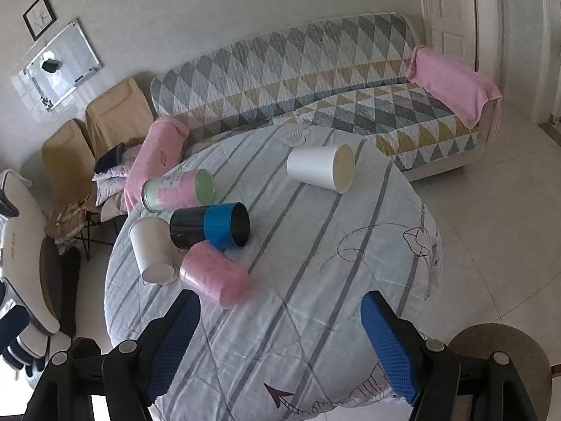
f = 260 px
From the camera's view, which side of the white paper cup near column 329, row 168 faces away from the pink cup near column 207, row 272, left or right, so a sideways reach there won't hit the pink cup near column 207, row 272? right
Moving from the black-and-blue metal cup near column 224, row 225 to the white paper cup near column 329, row 168, does the horizontal pixel coordinate increase? yes
